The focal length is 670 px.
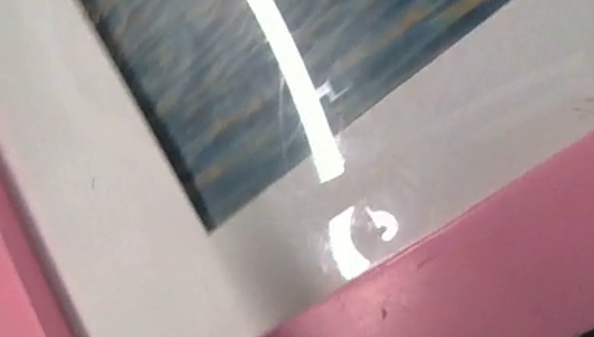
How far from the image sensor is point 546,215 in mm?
89

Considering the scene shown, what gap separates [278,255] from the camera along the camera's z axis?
0.410 ft

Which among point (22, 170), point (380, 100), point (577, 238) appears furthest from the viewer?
point (22, 170)

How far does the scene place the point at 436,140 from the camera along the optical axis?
10.8 centimetres

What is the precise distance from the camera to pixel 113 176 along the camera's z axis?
14.4 cm

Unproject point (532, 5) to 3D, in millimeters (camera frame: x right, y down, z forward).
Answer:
(34, -24, 99)

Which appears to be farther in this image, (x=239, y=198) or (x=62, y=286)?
(x=62, y=286)

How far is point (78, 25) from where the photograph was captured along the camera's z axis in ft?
0.481

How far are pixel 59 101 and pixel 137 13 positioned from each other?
0.096 ft

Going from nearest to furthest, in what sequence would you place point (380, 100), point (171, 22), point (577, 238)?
point (577, 238) → point (380, 100) → point (171, 22)

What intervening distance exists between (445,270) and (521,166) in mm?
20

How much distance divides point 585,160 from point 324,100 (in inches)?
1.83

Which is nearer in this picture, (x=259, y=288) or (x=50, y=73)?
(x=259, y=288)

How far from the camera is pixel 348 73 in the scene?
11.6 centimetres

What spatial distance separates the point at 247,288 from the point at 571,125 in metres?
0.065

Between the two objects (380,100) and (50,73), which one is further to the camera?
(50,73)

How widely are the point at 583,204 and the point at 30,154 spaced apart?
123 mm

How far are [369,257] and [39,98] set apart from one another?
0.089 metres

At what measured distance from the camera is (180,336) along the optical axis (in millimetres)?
137

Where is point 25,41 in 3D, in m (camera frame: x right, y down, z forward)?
(-0.066, -0.031, 0.156)

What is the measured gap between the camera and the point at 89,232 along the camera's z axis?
0.488 ft

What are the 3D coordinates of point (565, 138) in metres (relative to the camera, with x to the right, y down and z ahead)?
(0.038, -0.004, 0.097)

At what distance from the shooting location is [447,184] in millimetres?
107
